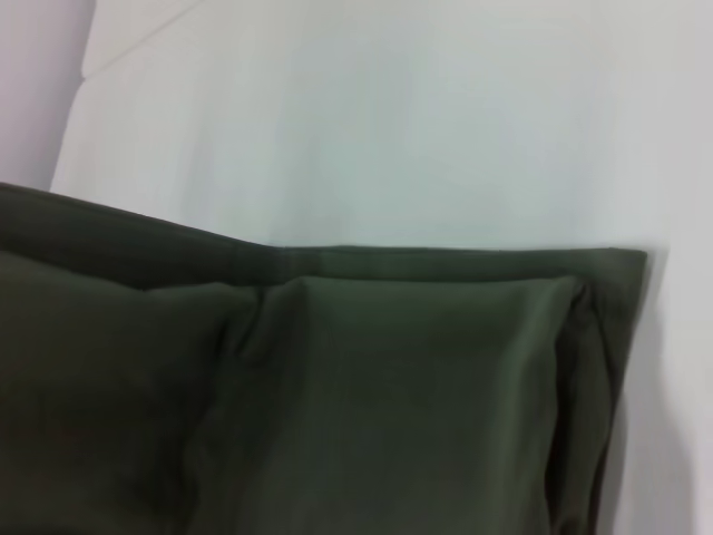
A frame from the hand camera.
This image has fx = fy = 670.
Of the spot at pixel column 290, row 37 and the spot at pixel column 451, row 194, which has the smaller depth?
spot at pixel column 451, row 194
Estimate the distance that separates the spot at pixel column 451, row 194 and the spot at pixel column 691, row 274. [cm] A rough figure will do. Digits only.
12
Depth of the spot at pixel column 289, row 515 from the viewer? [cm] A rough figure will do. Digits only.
34
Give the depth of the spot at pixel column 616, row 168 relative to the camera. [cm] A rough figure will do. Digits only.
27
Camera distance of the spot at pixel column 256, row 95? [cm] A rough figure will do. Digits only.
51
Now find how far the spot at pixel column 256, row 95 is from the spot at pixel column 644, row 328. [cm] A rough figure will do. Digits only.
35
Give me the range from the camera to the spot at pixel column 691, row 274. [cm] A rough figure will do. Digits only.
24
